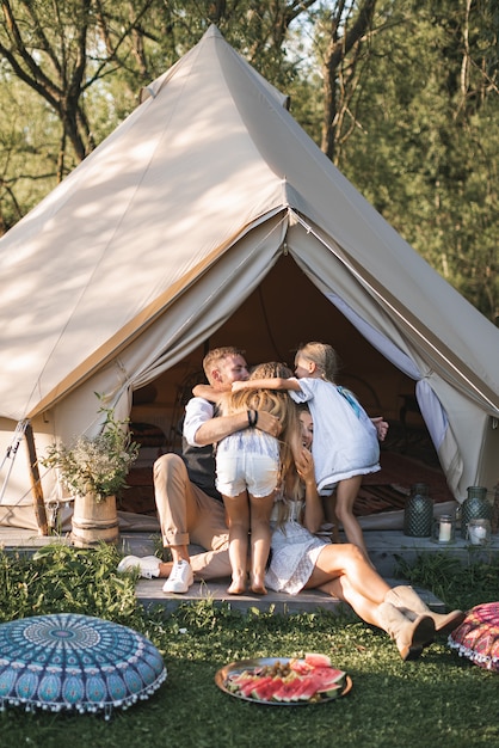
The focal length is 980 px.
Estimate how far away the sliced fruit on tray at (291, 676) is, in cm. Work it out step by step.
Edge pixels: (219, 688), (347, 674)
Real span parallel to the image plane ≈ 40.1 cm
Span in pixels = √((347 − 219)² + (688 − 674)²) = 129 px
Distance from the camera = focal length × real span ÷ span in pixels = 980 × 40.1 ÷ 129 = 304.6 cm
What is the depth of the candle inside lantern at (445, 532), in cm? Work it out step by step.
Edge pixels: (445, 519), (444, 543)
Real span parallel to the image plane ≈ 11.1 cm
Span in pixels = √((445 − 444)² + (543 − 519)²) = 24 px
Distance from the camera = focal length × real span ÷ span in pixels = 980 × 11.1 ÷ 24 = 453.2 cm
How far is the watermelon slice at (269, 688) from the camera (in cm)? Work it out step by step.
Edge pixels: (279, 677), (259, 699)
Real span parallel to the image plane ≈ 9.2 cm
Span in pixels = √((279 − 259)² + (699 − 677)²) = 30 px
Distance from the camera = focal length × real span ÷ span in pixels = 980 × 9.2 ÷ 30 = 300.5 cm
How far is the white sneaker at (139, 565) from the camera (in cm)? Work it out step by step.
Edge pixels: (118, 564), (160, 571)
Real span parallel to the image plane ≈ 17.1 cm
Span in pixels = √((160 − 118)² + (571 − 564)²) = 43 px
Distance from the camera = focal length × real span ÷ span in pixels = 980 × 17.1 ÷ 43 = 389.7 cm
